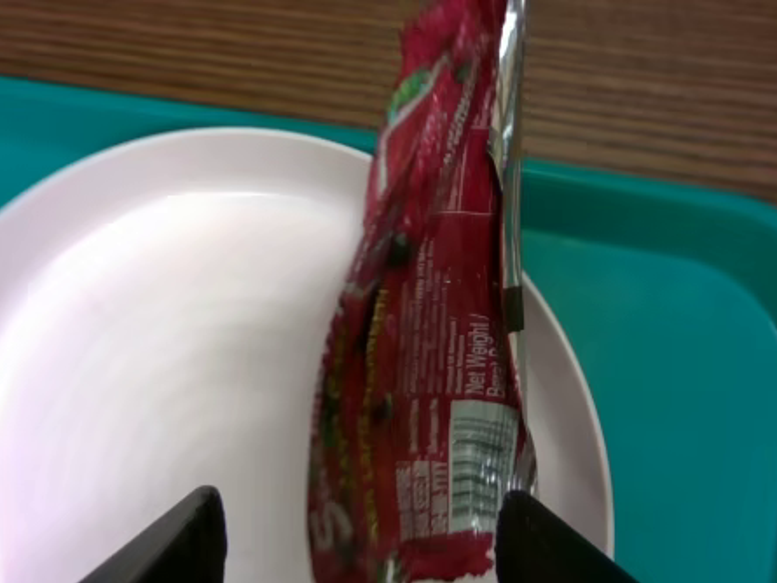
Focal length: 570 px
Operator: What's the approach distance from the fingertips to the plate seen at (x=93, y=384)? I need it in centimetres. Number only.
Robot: 6.3
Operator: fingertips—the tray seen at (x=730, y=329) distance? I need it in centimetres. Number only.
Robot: 11.4
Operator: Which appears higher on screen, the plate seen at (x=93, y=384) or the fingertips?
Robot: the plate seen at (x=93, y=384)
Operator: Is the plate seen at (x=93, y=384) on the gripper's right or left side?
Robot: left
